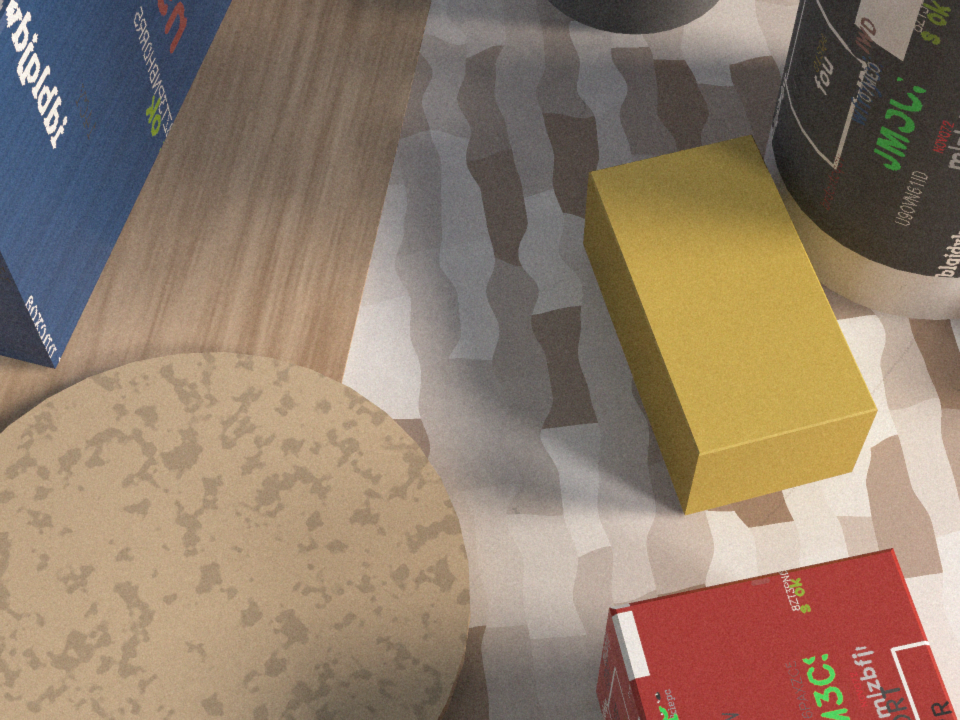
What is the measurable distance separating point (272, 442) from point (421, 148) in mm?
76

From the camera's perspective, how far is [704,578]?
290 millimetres

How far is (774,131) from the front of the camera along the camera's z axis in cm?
31.7

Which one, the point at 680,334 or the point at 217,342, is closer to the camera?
the point at 680,334

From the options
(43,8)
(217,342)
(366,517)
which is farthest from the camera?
(217,342)

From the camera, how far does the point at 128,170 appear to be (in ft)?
1.059

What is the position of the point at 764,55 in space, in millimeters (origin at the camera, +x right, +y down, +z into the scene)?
(61, -65, 350)

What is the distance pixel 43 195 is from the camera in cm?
28.8

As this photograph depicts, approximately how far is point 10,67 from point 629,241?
0.111 m

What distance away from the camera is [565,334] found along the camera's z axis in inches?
12.42

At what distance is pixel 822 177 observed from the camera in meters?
0.299

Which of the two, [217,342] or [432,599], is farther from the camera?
[217,342]

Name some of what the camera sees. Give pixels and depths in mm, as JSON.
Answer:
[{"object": "block", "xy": [724, 325], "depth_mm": 288}]

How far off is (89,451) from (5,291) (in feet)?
0.108

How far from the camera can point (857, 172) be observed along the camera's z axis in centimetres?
28.9

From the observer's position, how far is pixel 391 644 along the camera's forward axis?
0.915ft

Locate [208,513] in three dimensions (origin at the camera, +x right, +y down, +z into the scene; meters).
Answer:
(-0.048, 0.027, 0.292)
